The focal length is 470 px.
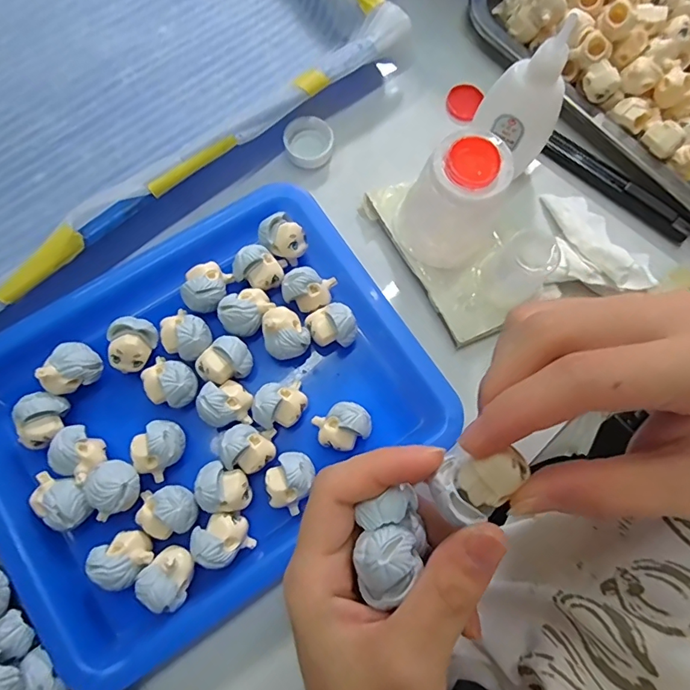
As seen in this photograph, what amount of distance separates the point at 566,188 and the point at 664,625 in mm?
245

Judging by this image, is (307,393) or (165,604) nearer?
(165,604)

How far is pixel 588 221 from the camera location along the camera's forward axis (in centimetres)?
29.1

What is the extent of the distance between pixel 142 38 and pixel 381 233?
0.20 meters

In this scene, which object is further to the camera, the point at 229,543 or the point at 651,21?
the point at 651,21

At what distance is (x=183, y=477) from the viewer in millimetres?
243

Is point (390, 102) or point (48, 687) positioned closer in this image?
point (48, 687)

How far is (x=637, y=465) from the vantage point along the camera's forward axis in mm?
147

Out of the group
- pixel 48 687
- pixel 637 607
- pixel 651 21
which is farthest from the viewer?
pixel 651 21

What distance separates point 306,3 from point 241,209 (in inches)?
6.42

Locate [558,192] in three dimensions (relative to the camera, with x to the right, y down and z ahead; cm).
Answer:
(13.7, -9.8, 30.2)

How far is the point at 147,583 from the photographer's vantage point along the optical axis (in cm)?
21.4

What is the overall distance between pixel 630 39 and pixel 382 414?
27.6 centimetres

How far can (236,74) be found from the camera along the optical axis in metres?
0.31

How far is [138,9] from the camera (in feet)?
1.03

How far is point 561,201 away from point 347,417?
19.4cm

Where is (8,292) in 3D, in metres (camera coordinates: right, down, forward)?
(-0.170, -0.026, 0.238)

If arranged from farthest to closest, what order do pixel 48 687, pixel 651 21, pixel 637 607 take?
pixel 651 21 → pixel 48 687 → pixel 637 607

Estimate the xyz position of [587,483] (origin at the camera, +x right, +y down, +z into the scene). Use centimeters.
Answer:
(7.6, 4.4, 14.8)

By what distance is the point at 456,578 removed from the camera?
0.492 ft

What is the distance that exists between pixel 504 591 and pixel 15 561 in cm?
22.6

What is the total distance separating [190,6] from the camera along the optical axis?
1.047ft

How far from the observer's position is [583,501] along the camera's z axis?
0.15m
